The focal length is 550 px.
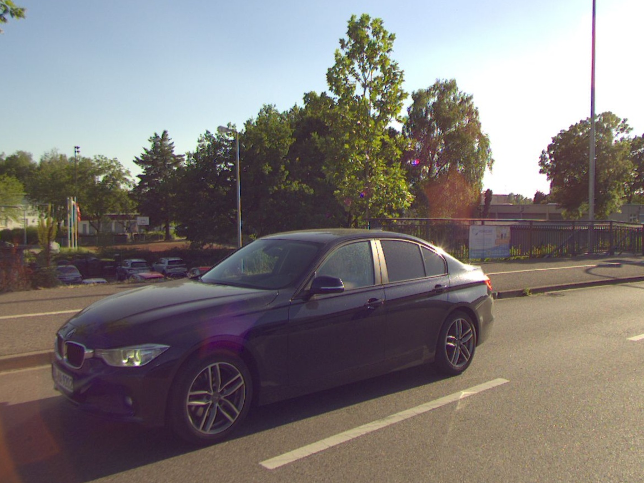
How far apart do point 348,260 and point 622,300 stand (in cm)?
770

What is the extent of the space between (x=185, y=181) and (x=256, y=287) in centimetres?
3977

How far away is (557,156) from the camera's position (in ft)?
225

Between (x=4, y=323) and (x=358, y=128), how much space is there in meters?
10.5

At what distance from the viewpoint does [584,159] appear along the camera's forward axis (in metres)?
63.0

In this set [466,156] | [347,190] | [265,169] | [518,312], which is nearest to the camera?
[518,312]

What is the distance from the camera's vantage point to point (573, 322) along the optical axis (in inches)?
329

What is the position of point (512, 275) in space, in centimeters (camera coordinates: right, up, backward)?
(460, -78, -1357)

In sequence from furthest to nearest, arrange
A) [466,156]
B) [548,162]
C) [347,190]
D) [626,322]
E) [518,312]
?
1. [548,162]
2. [466,156]
3. [347,190]
4. [518,312]
5. [626,322]

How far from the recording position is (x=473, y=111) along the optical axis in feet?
181

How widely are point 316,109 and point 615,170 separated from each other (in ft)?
201

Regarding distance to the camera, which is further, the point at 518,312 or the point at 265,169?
the point at 265,169

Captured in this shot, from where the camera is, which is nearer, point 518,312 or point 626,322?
point 626,322

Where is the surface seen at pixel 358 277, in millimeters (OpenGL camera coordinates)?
(336, -316, -5092)

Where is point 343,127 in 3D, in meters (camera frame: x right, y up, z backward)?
(0.57, 2.97, -14.94)

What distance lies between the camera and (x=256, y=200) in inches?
1733

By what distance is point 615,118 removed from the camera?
62505 millimetres

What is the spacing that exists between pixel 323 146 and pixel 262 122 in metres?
27.3

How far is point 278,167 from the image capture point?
137 ft

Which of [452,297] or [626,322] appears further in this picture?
[626,322]

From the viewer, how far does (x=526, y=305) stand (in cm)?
998

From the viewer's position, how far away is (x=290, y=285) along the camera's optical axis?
444 centimetres

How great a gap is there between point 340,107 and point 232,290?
1129cm
